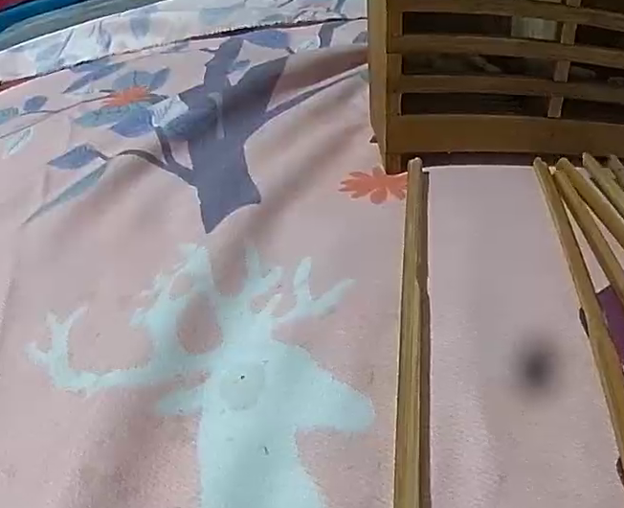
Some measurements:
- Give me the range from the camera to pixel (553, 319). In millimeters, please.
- Roughly 167 millimeters.
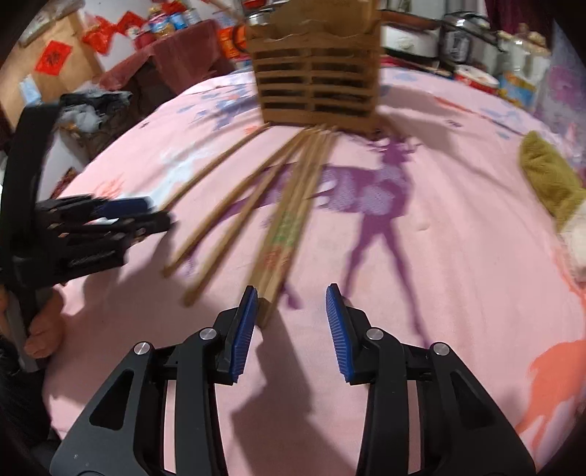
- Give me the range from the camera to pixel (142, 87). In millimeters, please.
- Roughly 1473 millimeters.
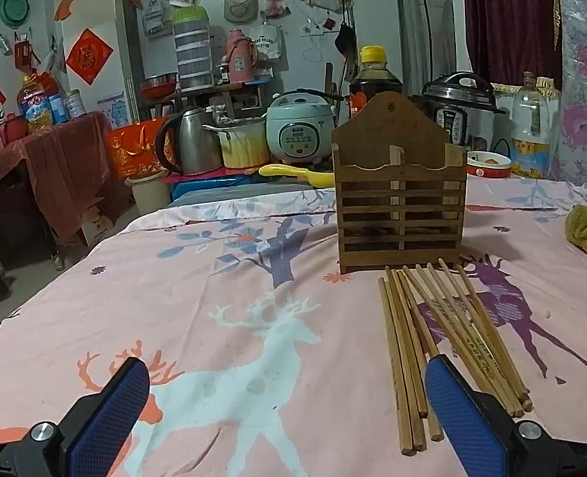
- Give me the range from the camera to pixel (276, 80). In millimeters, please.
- Roughly 2314 millimeters.
